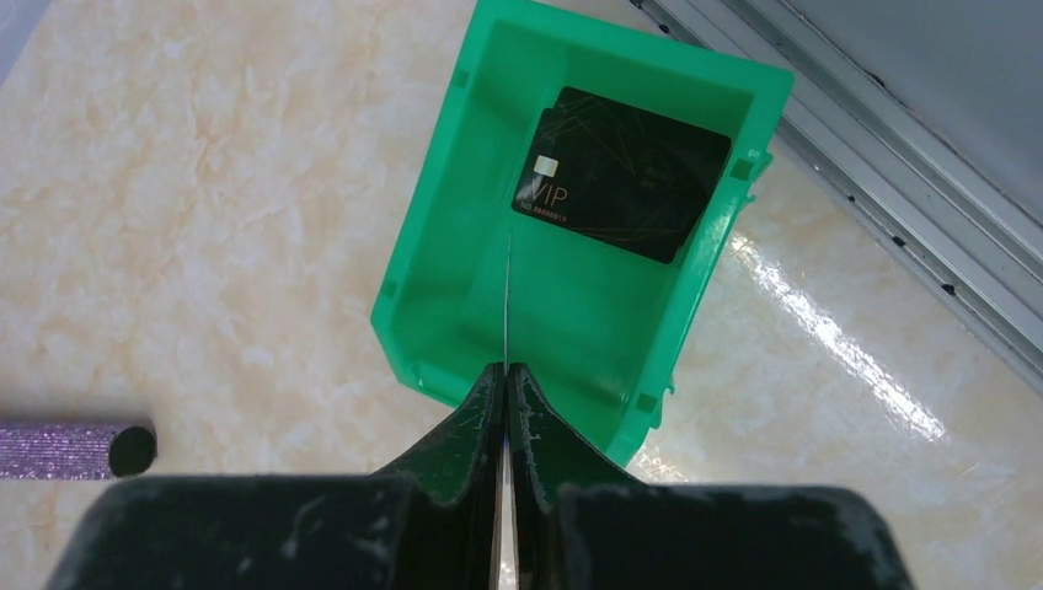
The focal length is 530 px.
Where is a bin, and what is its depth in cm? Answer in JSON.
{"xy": [554, 320], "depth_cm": 28.2}
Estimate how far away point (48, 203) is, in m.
0.38
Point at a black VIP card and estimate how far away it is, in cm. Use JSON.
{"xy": [621, 172], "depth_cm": 25.6}
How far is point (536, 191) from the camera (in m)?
0.27
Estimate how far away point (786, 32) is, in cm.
28.6
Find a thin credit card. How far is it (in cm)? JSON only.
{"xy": [507, 295], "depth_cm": 28.5}
